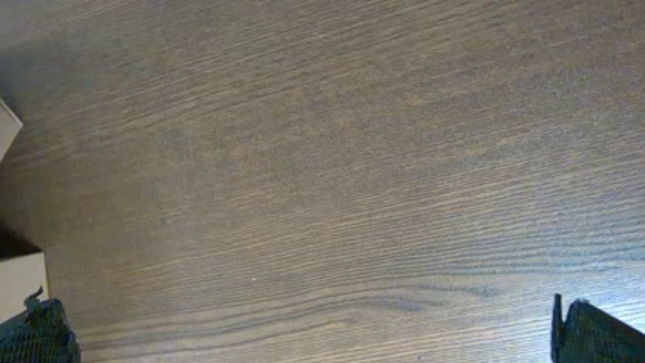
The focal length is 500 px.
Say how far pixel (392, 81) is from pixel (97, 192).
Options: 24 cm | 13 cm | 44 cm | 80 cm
24 cm
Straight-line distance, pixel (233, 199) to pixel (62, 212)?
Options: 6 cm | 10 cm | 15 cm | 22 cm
15 cm
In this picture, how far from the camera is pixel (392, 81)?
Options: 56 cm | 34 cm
34 cm
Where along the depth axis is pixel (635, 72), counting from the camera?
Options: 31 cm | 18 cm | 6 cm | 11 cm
31 cm
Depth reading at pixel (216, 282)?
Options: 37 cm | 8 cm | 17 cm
37 cm
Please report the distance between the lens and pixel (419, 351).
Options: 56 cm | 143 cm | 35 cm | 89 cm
35 cm
